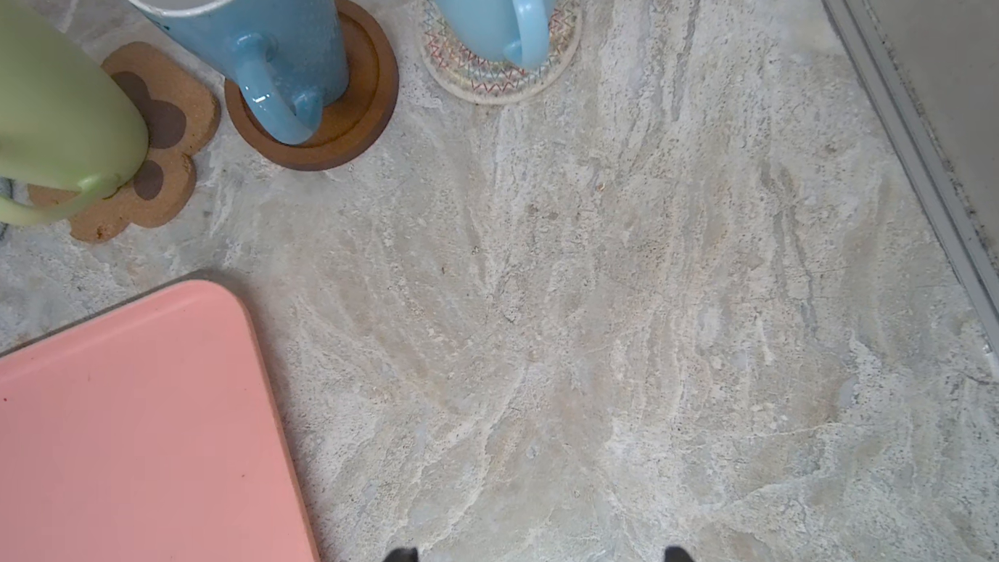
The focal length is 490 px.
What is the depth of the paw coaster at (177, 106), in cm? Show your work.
Physical span ≈ 10.6 cm
Opposite edges: (133, 222), (167, 57)
Span in pixels = √((167 − 133)² + (222 − 57)²) = 168 px
Depth = focal length × physical span / span in pixels = 490 × 10.6 / 168 = 30.9 cm
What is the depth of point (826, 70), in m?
0.305
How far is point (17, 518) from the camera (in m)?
0.286
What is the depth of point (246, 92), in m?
0.216
